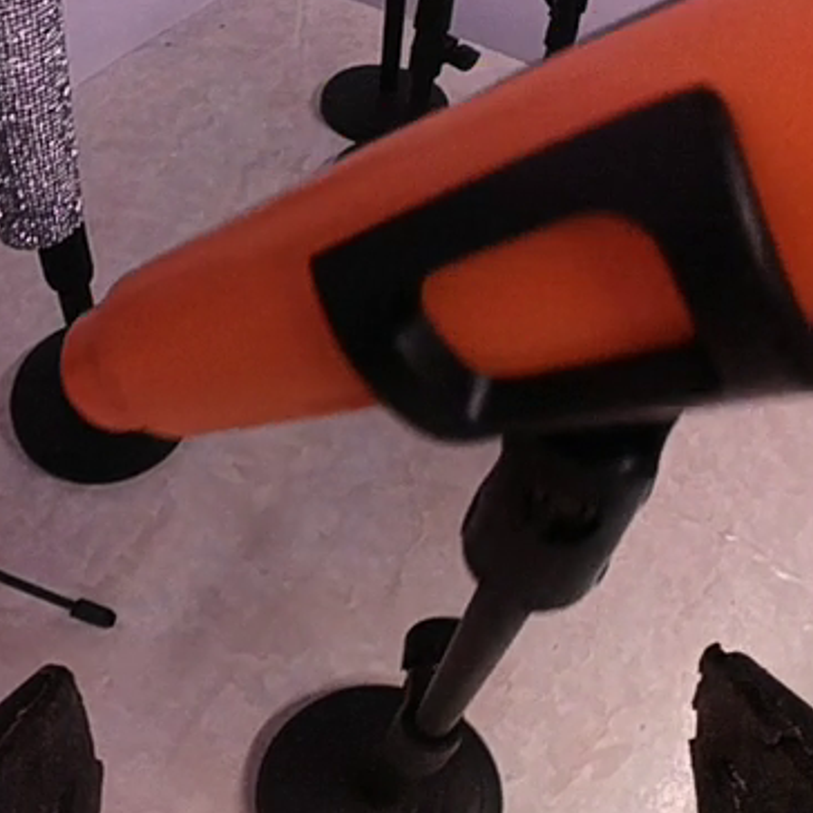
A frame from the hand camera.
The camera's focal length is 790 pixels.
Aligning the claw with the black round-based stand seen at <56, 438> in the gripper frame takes 0.182 m left and 0.154 m down.
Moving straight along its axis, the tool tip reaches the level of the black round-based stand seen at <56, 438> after 0.278 m.
